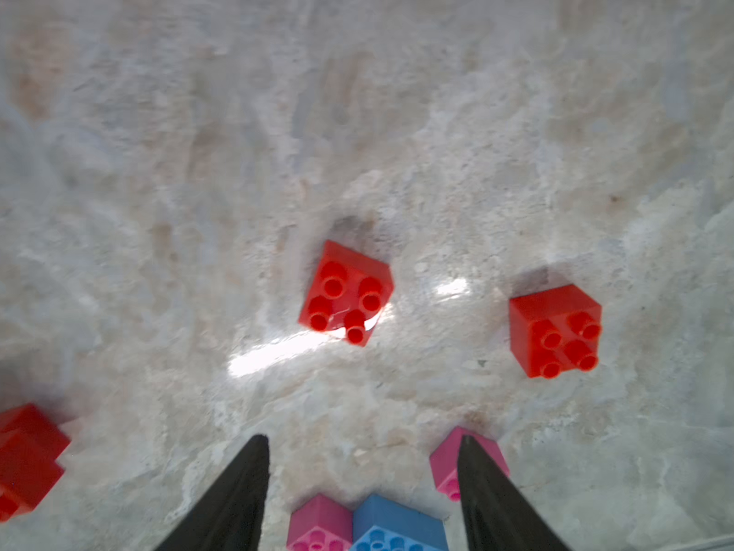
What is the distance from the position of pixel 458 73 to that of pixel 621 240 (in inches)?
4.32

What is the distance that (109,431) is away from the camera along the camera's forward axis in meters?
0.187

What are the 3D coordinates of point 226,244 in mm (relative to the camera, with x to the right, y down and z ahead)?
(-65, -14, 145)

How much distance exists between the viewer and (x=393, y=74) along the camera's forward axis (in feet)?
0.394

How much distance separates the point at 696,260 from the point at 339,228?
178 mm

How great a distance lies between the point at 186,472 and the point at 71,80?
8.19 inches

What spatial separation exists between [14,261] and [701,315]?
0.346 metres

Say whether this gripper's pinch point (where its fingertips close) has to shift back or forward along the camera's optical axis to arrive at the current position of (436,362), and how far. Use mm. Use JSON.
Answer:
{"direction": "forward", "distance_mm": 78}

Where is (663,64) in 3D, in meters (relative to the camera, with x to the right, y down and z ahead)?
(0.118, -0.078, 0.122)

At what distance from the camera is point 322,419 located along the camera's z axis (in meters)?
0.187

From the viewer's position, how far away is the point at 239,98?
0.400 ft

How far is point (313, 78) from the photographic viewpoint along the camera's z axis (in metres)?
0.120

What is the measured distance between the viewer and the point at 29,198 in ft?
0.438

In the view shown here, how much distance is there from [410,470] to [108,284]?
0.667ft

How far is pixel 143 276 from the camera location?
0.149 m

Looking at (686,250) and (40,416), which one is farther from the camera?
(40,416)

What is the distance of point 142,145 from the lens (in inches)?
5.01

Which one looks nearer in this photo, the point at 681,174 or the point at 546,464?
the point at 681,174

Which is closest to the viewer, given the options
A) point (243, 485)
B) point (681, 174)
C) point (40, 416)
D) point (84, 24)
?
point (243, 485)

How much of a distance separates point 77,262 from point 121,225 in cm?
3.0

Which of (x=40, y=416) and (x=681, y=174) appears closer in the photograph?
(x=681, y=174)

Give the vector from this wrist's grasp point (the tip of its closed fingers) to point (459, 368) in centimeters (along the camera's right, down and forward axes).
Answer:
(5.2, -0.1, 8.0)

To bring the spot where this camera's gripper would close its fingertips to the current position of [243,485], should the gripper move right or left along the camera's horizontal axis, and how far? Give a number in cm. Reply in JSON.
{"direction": "left", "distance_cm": 3.1}

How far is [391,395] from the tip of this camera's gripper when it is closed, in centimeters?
8.8

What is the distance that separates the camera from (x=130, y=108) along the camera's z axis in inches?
4.80

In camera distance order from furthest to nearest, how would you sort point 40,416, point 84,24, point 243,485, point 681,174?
1. point 40,416
2. point 681,174
3. point 84,24
4. point 243,485

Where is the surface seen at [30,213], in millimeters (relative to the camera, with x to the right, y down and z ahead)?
(-148, -26, 136)
